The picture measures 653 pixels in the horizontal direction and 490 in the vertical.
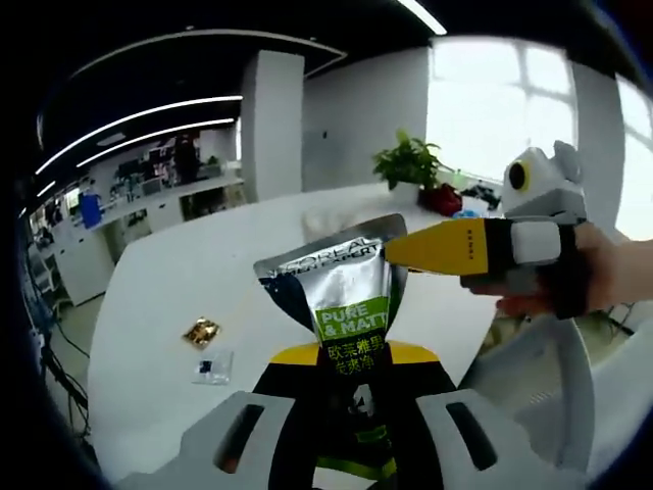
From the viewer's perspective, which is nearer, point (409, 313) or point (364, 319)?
point (364, 319)

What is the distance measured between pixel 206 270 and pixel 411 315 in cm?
51.3

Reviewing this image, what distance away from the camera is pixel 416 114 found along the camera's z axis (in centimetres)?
204.3

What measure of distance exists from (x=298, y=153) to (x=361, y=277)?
9.994 ft

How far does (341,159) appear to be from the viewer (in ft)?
9.761

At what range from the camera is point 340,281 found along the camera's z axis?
12.2 centimetres

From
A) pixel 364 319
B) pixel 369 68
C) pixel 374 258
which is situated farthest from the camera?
pixel 369 68

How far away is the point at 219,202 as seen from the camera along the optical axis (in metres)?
2.534

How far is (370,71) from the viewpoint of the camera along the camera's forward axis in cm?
215.2

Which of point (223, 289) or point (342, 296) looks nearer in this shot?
point (342, 296)

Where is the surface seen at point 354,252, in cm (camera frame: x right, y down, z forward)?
(0.4, 0.1, 13.4)

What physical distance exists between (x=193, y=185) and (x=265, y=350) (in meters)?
2.943

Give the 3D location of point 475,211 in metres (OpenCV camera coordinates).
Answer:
(0.521, -0.162, 0.758)

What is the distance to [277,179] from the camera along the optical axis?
2669mm

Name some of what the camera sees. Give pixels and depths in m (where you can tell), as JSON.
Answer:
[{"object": "white tabletop", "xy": [153, 296]}, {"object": "sachet", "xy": [342, 296], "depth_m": 0.114}]

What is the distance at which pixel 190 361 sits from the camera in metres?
0.244

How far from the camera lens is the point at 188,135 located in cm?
368.1

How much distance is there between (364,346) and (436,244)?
6.4 cm
